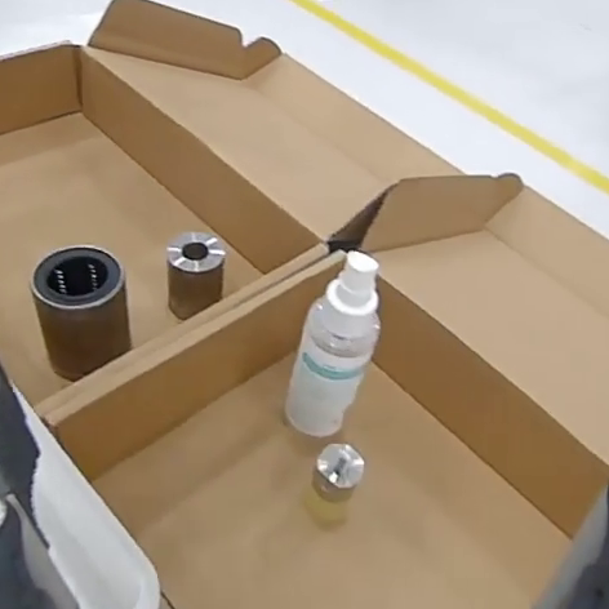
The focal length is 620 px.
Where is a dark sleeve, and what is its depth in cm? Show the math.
Location: (79, 307)
Opposite edges: (39, 322), (127, 302)
Apparent size = sqrt((127 - 39)**2 + (322 - 302)**2) = 90 px
Real size ~ 4.9 cm
Depth = focal length * real size / apparent size = 620 * 4.9 / 90 = 33.8 cm
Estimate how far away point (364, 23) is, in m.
2.45
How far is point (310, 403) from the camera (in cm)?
36.7
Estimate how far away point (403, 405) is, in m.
0.42
